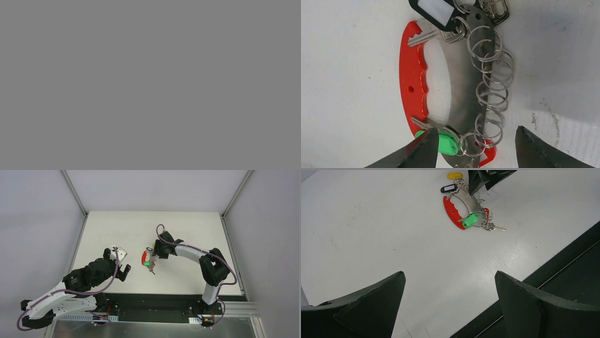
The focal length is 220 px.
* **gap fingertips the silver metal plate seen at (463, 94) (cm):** 4.9
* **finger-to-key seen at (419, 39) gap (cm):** 9.1
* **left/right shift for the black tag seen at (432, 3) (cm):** left: 3.3
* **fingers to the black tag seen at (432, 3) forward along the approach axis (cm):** 7.9
